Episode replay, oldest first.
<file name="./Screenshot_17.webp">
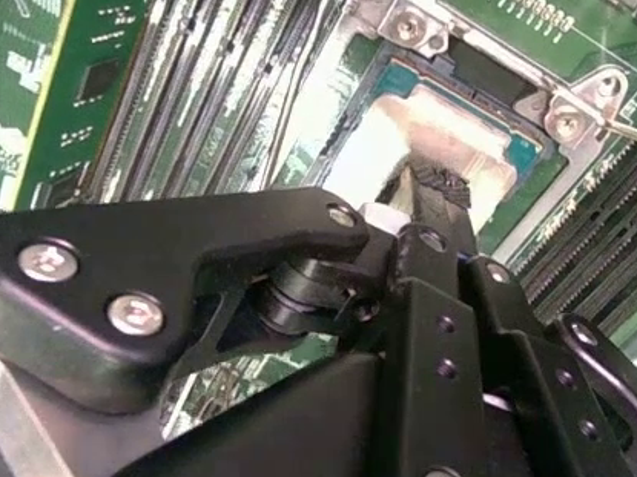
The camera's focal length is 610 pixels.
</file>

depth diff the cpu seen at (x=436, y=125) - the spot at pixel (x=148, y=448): 8.1 cm
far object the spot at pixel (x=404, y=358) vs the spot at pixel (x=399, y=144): the spot at pixel (x=399, y=144)
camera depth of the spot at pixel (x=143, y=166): 17.5 cm
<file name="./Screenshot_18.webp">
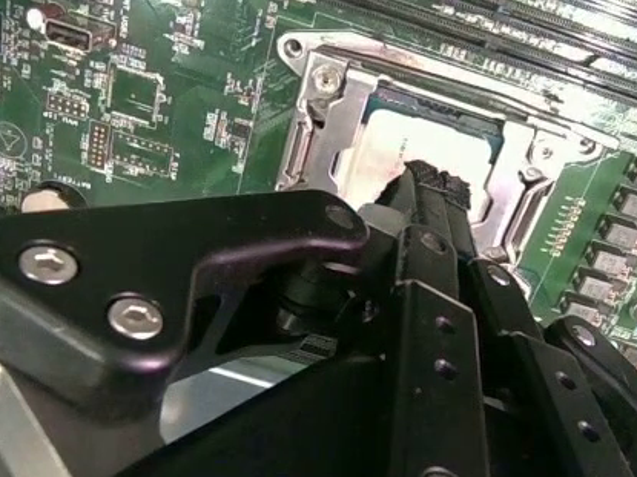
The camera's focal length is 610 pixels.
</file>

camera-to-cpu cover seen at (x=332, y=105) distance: 18.1 cm
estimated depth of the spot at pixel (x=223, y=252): 8.9 cm
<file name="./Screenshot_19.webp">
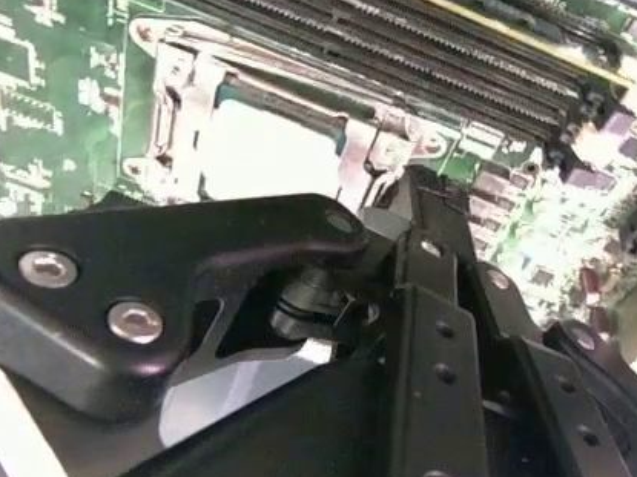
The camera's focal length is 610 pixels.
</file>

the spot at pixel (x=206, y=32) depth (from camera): 18.4 cm
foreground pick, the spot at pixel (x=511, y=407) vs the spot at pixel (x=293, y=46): the spot at pixel (x=511, y=407)
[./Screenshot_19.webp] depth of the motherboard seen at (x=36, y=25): 19.9 cm
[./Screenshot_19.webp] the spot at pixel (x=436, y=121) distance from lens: 18.5 cm
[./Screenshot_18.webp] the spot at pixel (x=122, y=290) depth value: 7.5 cm
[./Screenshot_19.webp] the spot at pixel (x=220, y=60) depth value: 18.7 cm
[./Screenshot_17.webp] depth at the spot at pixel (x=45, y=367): 6.8 cm
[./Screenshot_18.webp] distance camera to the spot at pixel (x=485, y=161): 18.1 cm
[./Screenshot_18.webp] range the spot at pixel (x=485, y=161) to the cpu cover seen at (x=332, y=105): 4.9 cm
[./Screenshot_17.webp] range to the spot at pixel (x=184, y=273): 8.1 cm
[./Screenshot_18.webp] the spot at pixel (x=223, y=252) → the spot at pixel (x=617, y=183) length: 14.4 cm
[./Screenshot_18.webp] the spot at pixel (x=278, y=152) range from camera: 19.8 cm
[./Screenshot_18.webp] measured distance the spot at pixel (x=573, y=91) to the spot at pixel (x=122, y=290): 14.7 cm
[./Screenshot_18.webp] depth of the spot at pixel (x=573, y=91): 17.2 cm
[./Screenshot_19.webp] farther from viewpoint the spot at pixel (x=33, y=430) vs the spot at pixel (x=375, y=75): the spot at pixel (x=375, y=75)
